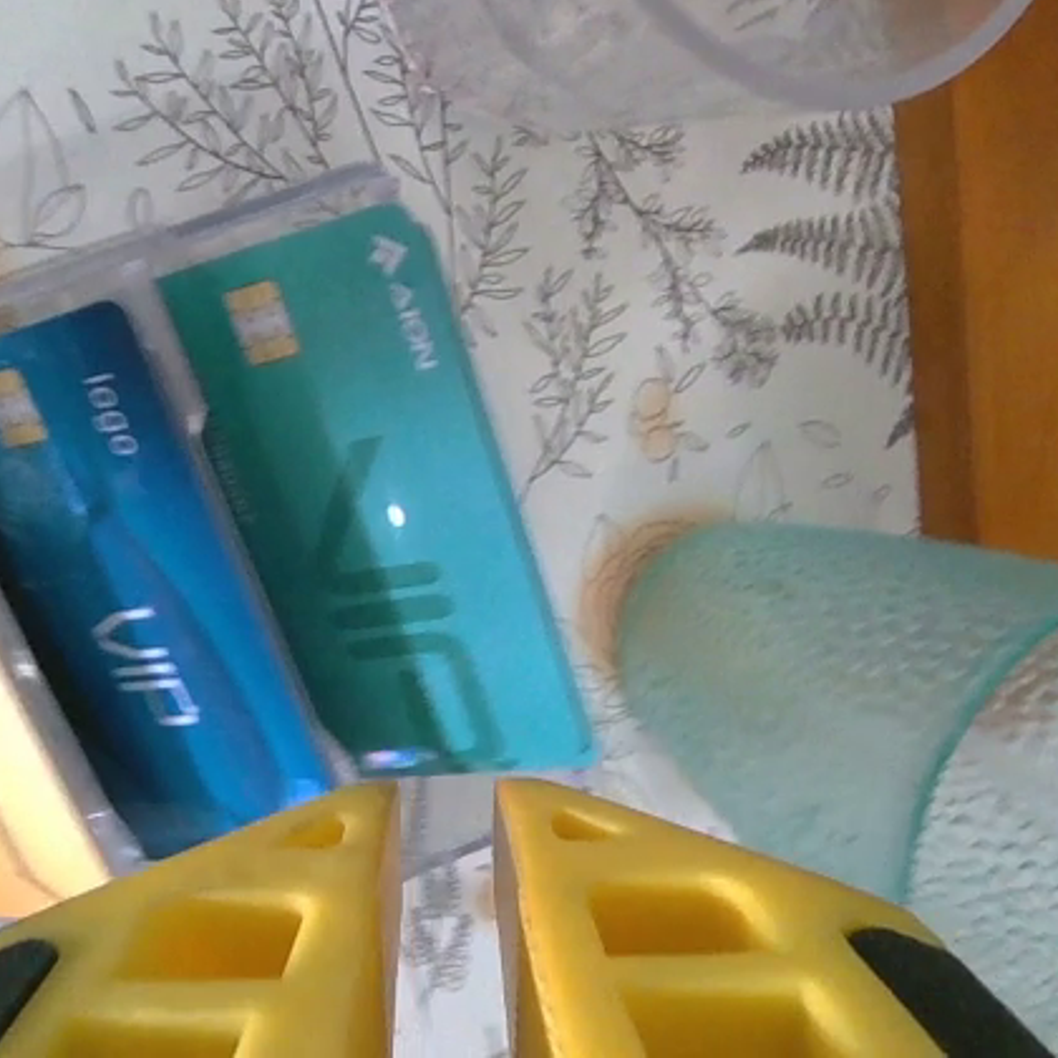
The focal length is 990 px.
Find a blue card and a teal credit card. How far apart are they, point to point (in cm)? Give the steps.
Blue card: pixel (96, 517), depth ≈ 13.6 cm
Teal credit card: pixel (356, 454), depth ≈ 13.9 cm
Gap in the image plane ≈ 3.7 cm
Depth gap = 13.9 - 13.6 = 0.3 cm
Total distance = √(gap in the image plane² + depth gap²) = √(3.7² + 0.3²) = 3.7 cm
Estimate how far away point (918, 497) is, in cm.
25.4
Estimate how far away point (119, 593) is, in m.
0.139
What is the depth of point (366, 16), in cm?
18.6
